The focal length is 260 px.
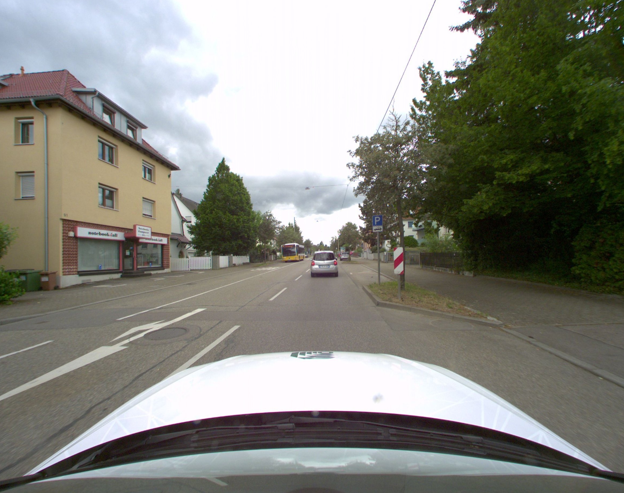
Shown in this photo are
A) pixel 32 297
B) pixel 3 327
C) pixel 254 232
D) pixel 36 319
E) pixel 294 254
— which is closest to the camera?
pixel 3 327

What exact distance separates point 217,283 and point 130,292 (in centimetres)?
379

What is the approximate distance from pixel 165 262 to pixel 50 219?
29.6 feet

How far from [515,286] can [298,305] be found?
24.6 feet

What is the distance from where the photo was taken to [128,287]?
12.6 metres

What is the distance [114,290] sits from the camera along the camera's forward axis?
37.9 ft

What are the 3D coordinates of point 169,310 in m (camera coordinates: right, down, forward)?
(-3.99, 1.76, 7.18)

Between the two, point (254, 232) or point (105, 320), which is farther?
point (254, 232)

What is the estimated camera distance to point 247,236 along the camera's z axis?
29595 millimetres

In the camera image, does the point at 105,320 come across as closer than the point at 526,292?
Yes

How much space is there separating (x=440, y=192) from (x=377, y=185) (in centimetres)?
374

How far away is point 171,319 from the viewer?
19.7 feet

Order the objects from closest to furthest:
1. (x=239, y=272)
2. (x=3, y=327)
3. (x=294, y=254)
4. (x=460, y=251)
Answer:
(x=3, y=327), (x=460, y=251), (x=239, y=272), (x=294, y=254)

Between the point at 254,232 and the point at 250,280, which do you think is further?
the point at 254,232

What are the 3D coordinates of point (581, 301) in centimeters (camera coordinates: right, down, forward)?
(641, 131, 626)

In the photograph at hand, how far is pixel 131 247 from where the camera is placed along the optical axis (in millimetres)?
17973

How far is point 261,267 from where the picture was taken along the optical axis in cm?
2754

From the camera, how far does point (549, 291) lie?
7.67 metres

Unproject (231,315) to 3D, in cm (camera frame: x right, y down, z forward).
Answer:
(-199, 169, 638)

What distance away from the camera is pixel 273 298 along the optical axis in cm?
875

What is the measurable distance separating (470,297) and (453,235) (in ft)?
26.8

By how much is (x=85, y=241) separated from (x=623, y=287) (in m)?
22.1

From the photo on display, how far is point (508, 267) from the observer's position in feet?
39.3
